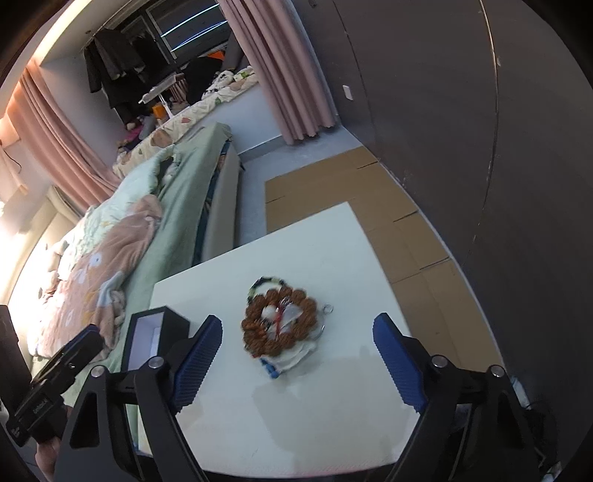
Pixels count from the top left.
Question: Depth of the white table seen at (334, 408) from the viewer (mm)?
Answer: ~197mm

Question: Between point (385, 372) and point (131, 105), how much farther out is the latter (mm)?
Answer: ~1207mm

Question: Point (263, 104) and point (363, 192): which is further from the camera?
Answer: point (263, 104)

Question: Ranking point (354, 412) and point (425, 102) by distance from the camera, which comes out farther?
Answer: point (425, 102)

Question: Check whether the distance from the camera to point (183, 130) is below 670mm. Answer yes or no.
Answer: no

Question: Measure how far point (425, 102) and the white table seen at (334, 408) are from each other. In mm, please.
Answer: ~732mm

